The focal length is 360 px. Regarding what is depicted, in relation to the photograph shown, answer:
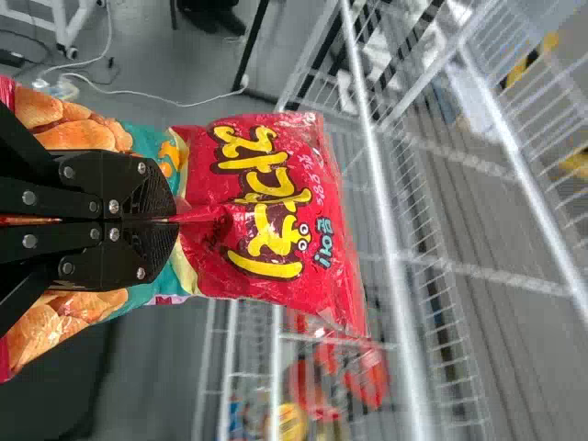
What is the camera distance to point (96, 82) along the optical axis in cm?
146.3

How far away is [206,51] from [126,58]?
394 mm

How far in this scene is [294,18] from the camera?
231.2cm

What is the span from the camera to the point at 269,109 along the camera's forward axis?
1.76 meters

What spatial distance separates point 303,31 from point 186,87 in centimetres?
101.8

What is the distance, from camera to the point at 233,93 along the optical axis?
67.84 inches

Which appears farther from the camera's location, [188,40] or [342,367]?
[188,40]

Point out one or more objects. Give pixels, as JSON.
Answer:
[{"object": "snack bag", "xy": [267, 203]}]

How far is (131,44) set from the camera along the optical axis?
5.402 ft

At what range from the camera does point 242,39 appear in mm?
1978

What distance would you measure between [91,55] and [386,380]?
5.526ft

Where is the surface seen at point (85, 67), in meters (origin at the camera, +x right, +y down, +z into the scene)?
(-0.877, -0.626, 1.482)

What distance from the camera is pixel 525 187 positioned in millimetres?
473

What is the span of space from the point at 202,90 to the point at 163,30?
1.381 ft

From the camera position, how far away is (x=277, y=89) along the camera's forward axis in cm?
186.3

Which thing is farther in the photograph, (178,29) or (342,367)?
(178,29)

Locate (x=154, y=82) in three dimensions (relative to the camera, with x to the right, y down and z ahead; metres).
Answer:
(-0.630, -0.600, 1.581)
